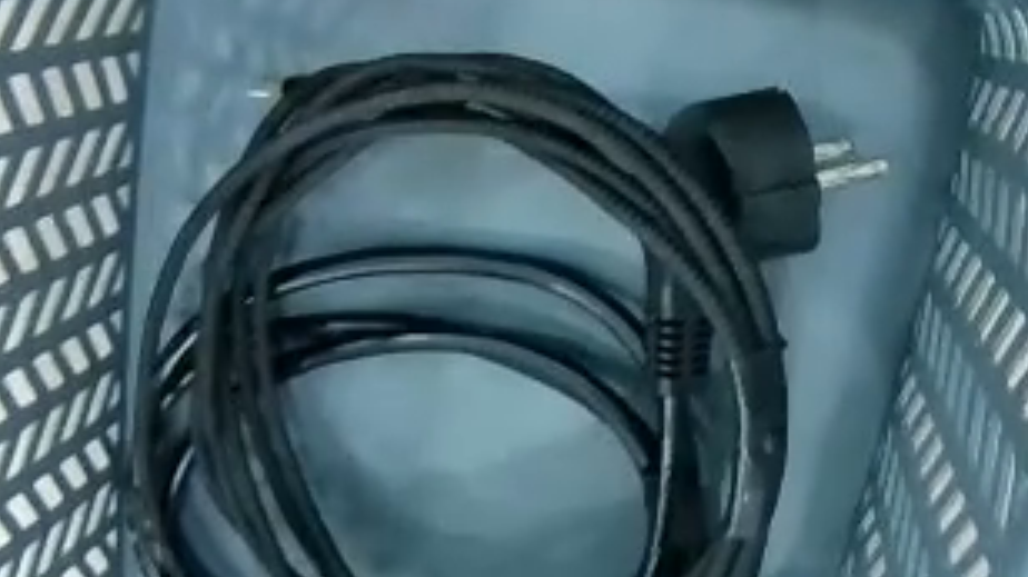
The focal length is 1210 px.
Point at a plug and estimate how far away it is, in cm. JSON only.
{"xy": [752, 151], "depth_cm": 24.1}
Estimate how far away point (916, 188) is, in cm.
27.2
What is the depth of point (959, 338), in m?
0.24
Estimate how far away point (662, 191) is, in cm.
24.9
